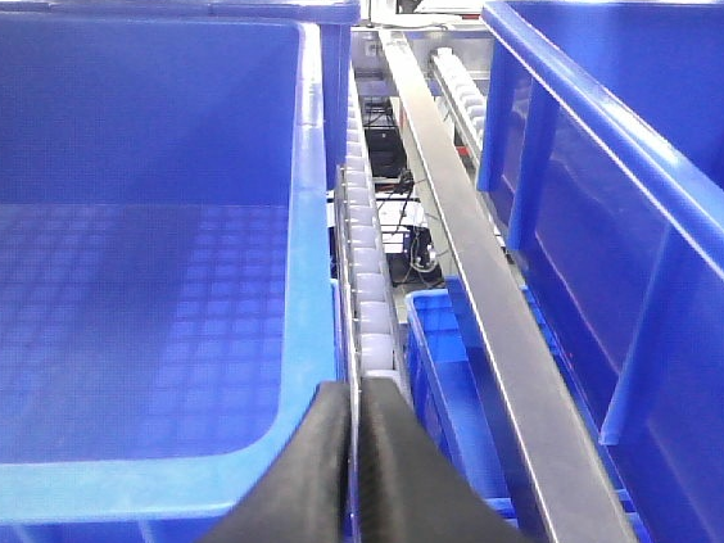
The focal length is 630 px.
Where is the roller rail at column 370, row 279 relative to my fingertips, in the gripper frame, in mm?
It's 16 mm to the right, 126 mm down and 364 mm forward in the gripper's frame.
